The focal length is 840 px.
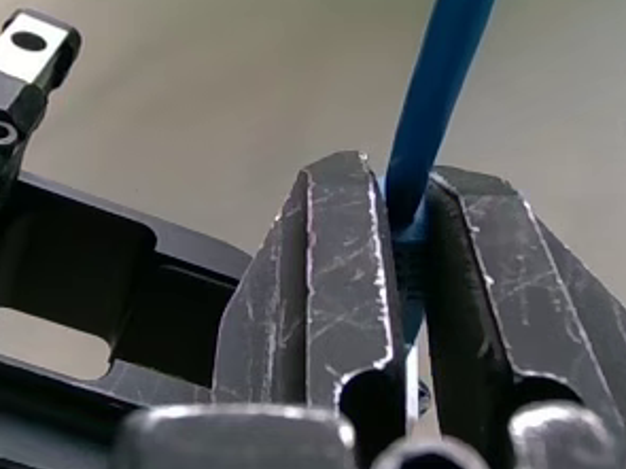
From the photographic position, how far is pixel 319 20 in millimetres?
211

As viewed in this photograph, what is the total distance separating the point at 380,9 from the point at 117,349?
112mm

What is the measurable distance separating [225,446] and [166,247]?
81 millimetres

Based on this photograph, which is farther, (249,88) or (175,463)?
(249,88)

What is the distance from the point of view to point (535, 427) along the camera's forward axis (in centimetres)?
5.1

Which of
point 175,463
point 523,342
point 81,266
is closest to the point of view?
point 175,463

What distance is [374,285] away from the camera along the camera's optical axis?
0.072m

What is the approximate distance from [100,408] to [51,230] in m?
0.032

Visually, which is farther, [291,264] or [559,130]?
[559,130]

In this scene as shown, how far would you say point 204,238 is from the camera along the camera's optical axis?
13.1 cm

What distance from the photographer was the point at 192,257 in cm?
12.8

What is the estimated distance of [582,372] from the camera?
65 millimetres

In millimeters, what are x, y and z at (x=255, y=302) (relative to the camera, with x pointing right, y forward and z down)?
(-5, 74, 6)

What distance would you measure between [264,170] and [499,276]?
121 mm

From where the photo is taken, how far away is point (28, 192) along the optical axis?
122 mm

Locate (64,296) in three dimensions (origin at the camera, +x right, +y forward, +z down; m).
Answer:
(-0.038, 0.130, 0.009)

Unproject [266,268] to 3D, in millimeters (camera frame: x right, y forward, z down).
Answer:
(-4, 78, 3)

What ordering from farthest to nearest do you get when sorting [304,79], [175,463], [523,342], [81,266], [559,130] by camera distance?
1. [304,79]
2. [559,130]
3. [81,266]
4. [523,342]
5. [175,463]

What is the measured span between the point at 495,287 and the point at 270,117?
0.436 ft

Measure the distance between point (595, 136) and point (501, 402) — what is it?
0.110 m

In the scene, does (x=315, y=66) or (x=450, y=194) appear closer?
(x=450, y=194)

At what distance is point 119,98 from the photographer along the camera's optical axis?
0.736ft

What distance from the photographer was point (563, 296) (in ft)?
0.239
